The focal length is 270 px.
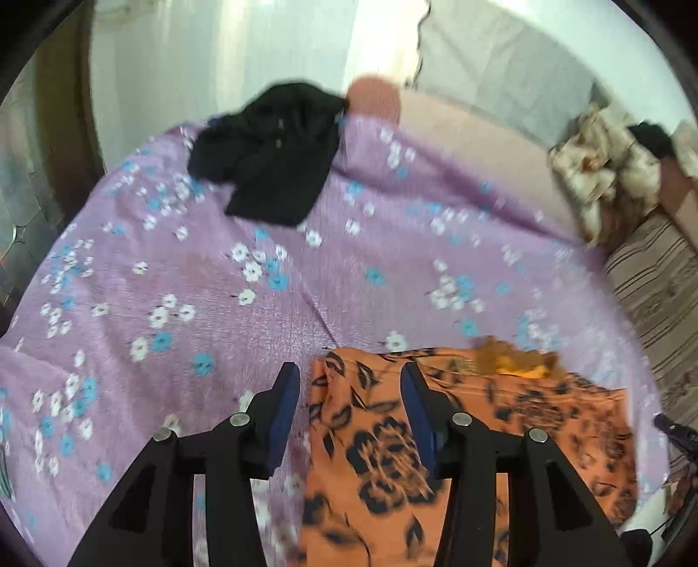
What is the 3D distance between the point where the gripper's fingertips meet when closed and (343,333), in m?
0.135

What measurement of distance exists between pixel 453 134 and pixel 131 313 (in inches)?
23.57

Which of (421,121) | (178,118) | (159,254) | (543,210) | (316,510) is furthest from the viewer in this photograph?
(178,118)

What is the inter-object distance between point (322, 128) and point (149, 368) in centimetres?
46.7

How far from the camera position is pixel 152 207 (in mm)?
325

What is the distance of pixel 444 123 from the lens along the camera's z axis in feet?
1.394

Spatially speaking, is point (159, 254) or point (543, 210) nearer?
point (159, 254)

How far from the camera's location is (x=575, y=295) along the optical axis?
412 mm

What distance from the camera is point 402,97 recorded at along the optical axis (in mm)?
420

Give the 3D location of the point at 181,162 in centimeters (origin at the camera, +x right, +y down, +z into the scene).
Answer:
(-32.2, -26.6, 39.7)

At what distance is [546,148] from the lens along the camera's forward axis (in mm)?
481

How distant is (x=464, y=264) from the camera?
14.98 inches

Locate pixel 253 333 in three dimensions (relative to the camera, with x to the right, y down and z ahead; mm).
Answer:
(-91, 32, 245)

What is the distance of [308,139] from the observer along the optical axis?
0.413 meters

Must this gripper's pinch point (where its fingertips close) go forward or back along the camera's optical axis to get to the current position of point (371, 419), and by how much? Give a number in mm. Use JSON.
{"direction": "forward", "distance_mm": 58}

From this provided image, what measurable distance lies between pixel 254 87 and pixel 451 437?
0.847 metres

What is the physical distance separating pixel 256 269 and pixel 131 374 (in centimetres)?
18.0

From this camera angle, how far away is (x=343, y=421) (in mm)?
186

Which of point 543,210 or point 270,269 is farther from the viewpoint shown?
point 543,210

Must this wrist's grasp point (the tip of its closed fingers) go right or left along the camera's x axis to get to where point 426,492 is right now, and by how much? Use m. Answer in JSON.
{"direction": "right", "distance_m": 0.060}

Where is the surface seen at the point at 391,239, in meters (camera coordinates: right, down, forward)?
(0.062, -0.086, 0.377)

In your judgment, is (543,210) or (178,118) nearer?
(543,210)

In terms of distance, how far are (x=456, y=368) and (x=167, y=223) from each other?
41.4 centimetres

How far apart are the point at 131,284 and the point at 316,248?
243 mm

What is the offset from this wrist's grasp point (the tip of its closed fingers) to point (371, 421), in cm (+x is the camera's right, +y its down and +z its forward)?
(1.8, 5.8, 5.7)

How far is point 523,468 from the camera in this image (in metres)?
0.054

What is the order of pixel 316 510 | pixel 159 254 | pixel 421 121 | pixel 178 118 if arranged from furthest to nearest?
pixel 178 118
pixel 421 121
pixel 159 254
pixel 316 510
